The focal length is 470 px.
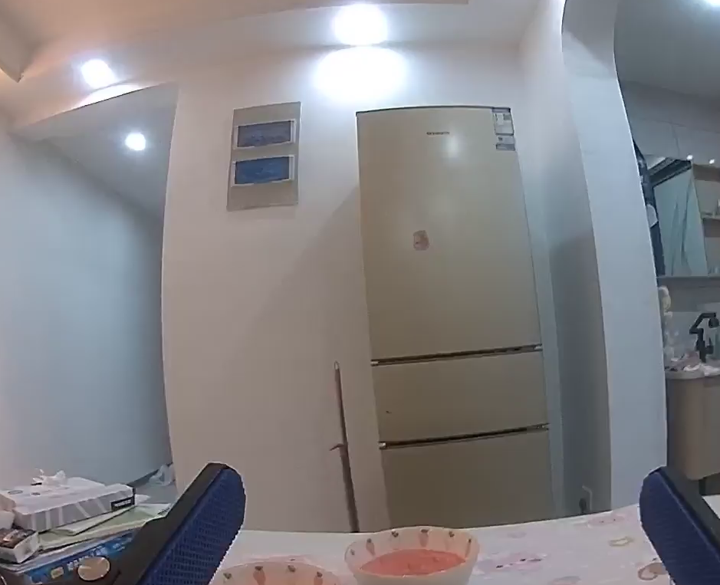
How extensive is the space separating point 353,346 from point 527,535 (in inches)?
46.28

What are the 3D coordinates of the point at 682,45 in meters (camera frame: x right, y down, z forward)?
(1.482, -1.258, 1.653)

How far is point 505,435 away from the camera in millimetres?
1317

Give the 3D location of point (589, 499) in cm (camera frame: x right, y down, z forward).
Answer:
(85.1, 78.5, 150.3)

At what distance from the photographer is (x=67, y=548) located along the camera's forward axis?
0.411 metres

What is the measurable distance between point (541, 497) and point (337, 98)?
1.851m

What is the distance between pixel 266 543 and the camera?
0.564 metres

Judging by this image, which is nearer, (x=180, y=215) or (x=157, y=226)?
(x=180, y=215)

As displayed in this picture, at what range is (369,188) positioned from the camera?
146.1cm

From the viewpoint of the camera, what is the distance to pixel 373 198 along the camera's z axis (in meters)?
1.455

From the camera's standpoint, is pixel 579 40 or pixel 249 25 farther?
pixel 249 25

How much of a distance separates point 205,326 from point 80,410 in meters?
1.711

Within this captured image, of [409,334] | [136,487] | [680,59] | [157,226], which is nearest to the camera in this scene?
[409,334]

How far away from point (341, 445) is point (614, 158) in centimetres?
144.0

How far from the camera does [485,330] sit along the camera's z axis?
1369 millimetres

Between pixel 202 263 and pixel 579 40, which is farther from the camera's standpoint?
pixel 202 263

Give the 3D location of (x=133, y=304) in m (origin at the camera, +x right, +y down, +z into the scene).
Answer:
(-1.954, 0.069, 3.701)

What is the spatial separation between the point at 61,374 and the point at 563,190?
310.0cm

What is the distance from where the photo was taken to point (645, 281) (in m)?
1.430

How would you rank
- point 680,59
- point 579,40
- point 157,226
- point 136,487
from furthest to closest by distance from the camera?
1. point 157,226
2. point 136,487
3. point 680,59
4. point 579,40

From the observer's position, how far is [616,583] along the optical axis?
0.340m

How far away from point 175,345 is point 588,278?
1.684 meters

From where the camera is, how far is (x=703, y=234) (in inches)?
73.42
